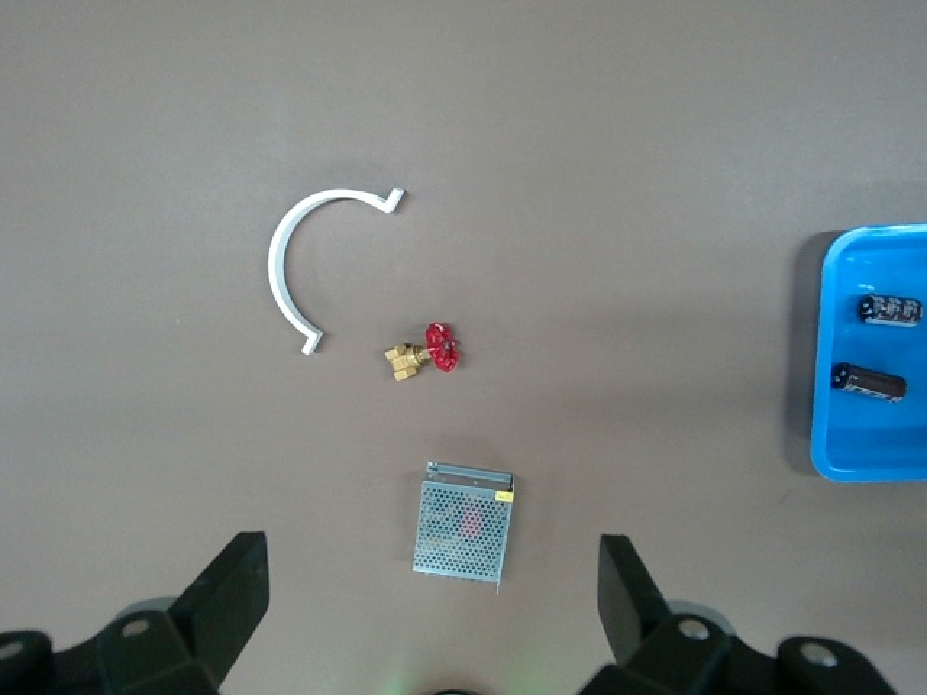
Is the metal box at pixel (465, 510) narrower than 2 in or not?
No.
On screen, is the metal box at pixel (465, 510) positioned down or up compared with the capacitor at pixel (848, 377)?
down
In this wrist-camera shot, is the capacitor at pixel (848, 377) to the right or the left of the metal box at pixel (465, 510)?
right
